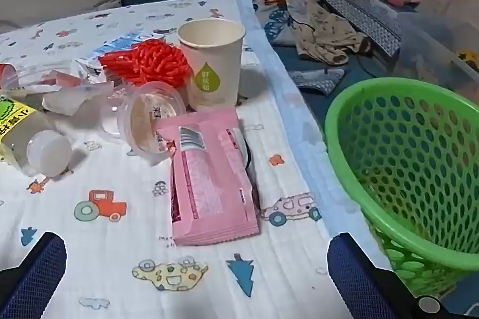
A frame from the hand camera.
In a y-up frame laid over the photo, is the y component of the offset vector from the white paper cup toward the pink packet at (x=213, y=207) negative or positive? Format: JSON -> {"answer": "negative"}
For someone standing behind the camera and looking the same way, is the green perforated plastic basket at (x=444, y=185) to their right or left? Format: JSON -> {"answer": "right"}
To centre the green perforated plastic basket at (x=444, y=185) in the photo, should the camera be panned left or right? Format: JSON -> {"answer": "right"}
